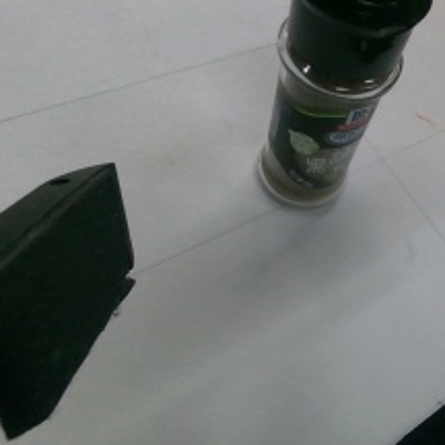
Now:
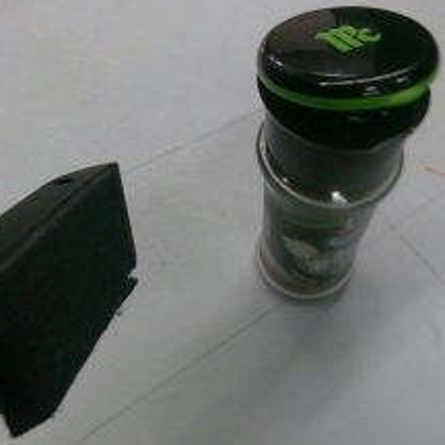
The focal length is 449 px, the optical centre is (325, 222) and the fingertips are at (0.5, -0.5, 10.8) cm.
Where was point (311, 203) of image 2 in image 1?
[320, 91]
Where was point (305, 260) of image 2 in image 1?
[306, 157]
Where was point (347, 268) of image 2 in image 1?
[339, 179]
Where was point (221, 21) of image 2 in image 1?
out of view
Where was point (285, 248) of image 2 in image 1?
[289, 143]
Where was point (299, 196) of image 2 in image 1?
[310, 83]
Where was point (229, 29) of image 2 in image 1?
out of view
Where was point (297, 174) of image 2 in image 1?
[311, 58]
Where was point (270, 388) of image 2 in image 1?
[260, 276]
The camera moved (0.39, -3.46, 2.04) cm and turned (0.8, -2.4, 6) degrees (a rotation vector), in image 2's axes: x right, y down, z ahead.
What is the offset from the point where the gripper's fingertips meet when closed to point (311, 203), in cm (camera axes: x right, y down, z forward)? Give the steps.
Match in image 1: (320, 91)
Lens distortion: small
Without the rotation = (320, 91) rotated by (-0.8, 2.4, -6) degrees = (325, 98)
Disparity in y = 98 − 203 = -105 px
Pixels from centre = 98 − 222 = -124 px
Depth = (focal length × move down − pixels from centre × move ahead) / disparity = (449 × (-3.46) − (-124) × 2.04) / (-105) = (-1553.54 − (-252.96)) / (-105) = -1300.58 / (-105) = 12.4 cm
Right of the camera = (x − centre x) × depth / focal length = (311 − 325) × 12.4 / 449 = -0.4 cm
Down from the camera = (y − centre y) × depth / focal length = (203 − 222) × 12.4 / 449 = -0.5 cm
Offset = (right, down, depth) − fingertips = (-0.4, -0.5, 12.4) − (0.5, -0.5, 10.8) = (-0.9, 0.0, 1.6) cm
Would closing now pinch that exact spot? no
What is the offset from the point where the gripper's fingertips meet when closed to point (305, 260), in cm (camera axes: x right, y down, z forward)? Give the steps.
Match in image 1: (306, 157)
Lens distortion: small
Without the rotation = (306, 157) rotated by (-0.8, 2.4, -6) degrees = (318, 165)
Disparity in y = 165 − 260 = -95 px
Pixels from centre = 165 − 222 = -57 px
Depth = (focal length × move down − pixels from centre × move ahead) / disparity = (449 × (-3.46) − (-57) × 2.04) / (-95) = (-1553.54 − (-116.28)) / (-95) = -1437.26 / (-95) = 15.1 cm
Right of the camera = (x − centre x) × depth / focal length = (305 − 325) × 15.1 / 449 = -0.7 cm
Down from the camera = (y − centre y) × depth / focal length = (260 − 222) × 15.1 / 449 = 1.3 cm
Offset = (right, down, depth) − fingertips = (-0.7, 1.3, 15.1) − (0.5, -0.5, 10.8) = (-1.2, 1.8, 4.3) cm
Would closing now pinch that exact spot? no
